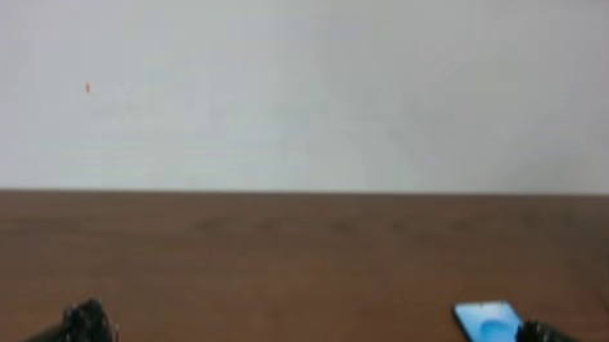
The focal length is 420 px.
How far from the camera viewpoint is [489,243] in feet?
2.06

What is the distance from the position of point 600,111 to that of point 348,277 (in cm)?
58.5

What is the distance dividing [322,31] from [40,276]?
1.588 ft

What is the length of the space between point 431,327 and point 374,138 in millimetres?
335

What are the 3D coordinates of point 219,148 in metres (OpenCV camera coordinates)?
(-0.134, -0.034, 0.676)

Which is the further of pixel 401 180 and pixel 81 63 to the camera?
pixel 401 180

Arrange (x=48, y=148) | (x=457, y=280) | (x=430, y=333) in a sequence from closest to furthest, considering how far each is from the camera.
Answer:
(x=430, y=333) < (x=457, y=280) < (x=48, y=148)

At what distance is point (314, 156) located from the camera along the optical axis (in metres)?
0.71

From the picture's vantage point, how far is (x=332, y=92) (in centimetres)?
66.5

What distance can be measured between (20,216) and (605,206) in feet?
3.23

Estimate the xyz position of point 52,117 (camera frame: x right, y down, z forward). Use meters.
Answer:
(-0.363, -0.076, 0.617)

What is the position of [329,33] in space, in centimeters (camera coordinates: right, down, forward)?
(3.7, -20.0, 62.6)

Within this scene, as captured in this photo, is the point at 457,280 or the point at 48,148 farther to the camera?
the point at 48,148

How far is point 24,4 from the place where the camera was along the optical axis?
0.55 m

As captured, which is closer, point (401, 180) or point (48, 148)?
point (48, 148)

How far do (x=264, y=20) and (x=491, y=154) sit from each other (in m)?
0.46

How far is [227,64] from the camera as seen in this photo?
2.043ft

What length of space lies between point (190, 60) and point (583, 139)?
710 millimetres

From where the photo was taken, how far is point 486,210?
28.40 inches

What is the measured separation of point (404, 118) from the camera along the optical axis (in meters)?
0.70

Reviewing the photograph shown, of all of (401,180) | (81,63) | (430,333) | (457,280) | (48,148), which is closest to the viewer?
(430,333)

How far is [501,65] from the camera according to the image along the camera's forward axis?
68.8 cm

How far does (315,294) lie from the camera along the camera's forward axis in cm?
49.8
